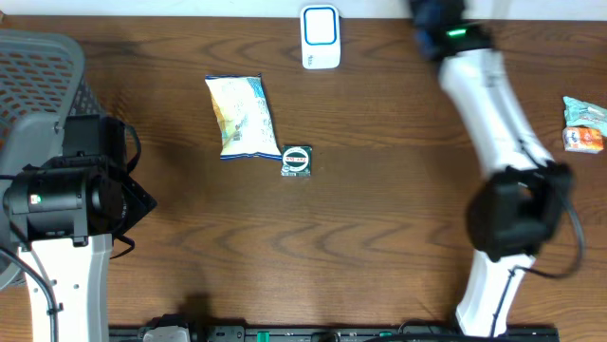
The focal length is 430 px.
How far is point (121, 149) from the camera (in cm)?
48.6
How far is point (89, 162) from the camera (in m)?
0.445
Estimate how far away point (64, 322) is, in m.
0.369
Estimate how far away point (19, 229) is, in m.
0.374
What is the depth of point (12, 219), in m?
0.375
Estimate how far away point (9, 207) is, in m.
0.376
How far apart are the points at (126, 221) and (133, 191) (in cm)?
4.9
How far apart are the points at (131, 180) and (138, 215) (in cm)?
5.9
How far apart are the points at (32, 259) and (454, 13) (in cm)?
59.4
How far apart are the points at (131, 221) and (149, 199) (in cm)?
4.5
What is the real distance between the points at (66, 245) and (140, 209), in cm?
19.8
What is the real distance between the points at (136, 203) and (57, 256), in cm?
20.0
